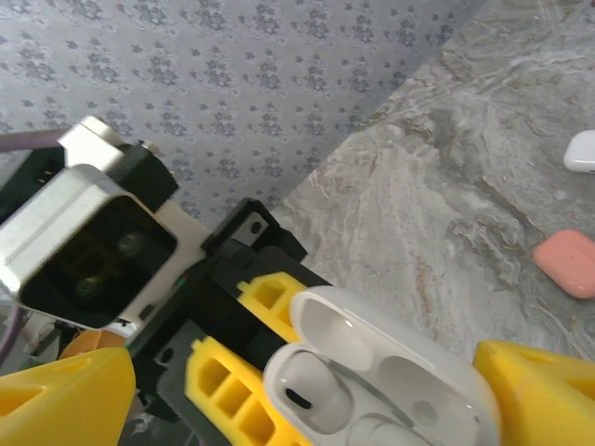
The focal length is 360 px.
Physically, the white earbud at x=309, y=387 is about 0.9 in in length.
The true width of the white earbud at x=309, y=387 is 0.6 in.
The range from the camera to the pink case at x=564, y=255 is 12.1 in.
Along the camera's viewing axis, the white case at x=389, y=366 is 3.5 in out.
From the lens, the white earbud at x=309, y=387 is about 4.0 in away.
